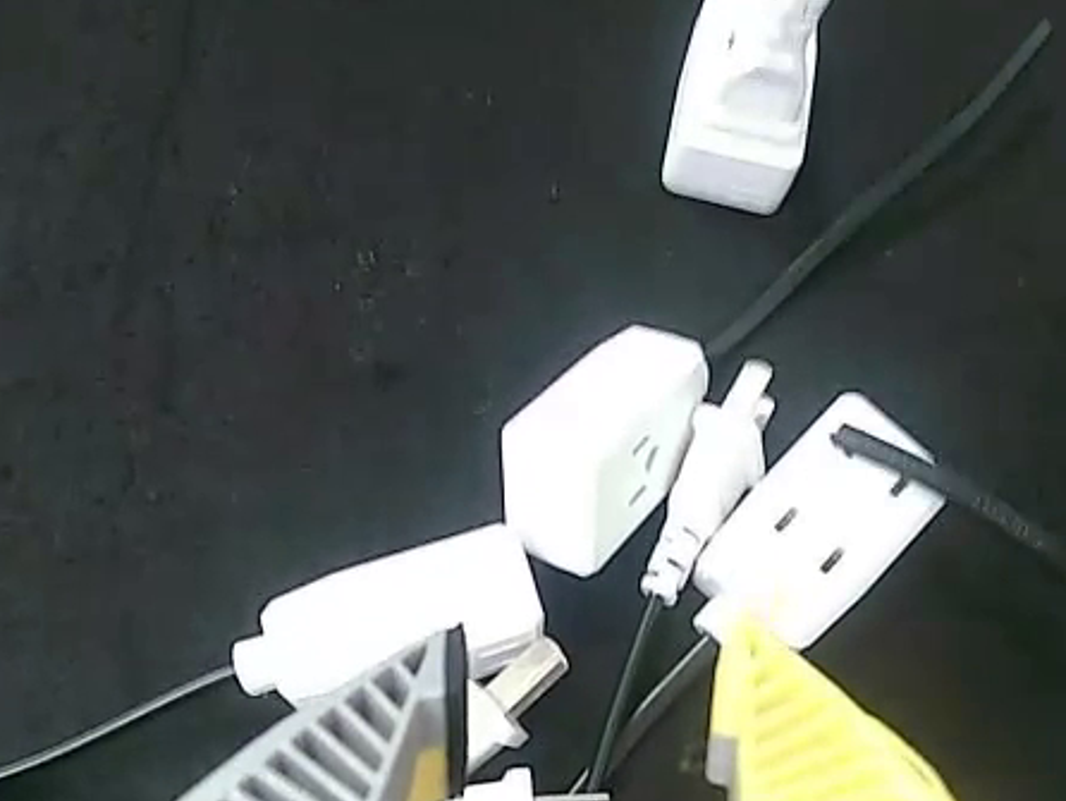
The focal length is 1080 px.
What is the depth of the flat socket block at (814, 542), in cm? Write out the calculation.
Actual size: about 2.9 cm
Opposite edges: (755, 488), (866, 589)
Size in the image = sqrt((866 - 755)^2 + (589 - 488)^2) = 150 px
Distance from the camera = focal length * actual size / size in the image = 1080 * 2.9 / 150 = 20.9 cm
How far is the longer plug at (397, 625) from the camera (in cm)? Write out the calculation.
Actual size: about 5.6 cm
Opposite edges: (237, 673), (533, 585)
Size in the image = sqrt((533 - 237)^2 + (673 - 585)^2) = 309 px
Distance from the camera = focal length * actual size / size in the image = 1080 * 5.6 / 309 = 19.6 cm
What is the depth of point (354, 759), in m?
0.11
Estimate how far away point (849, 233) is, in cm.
25.9
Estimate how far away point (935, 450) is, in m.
0.24
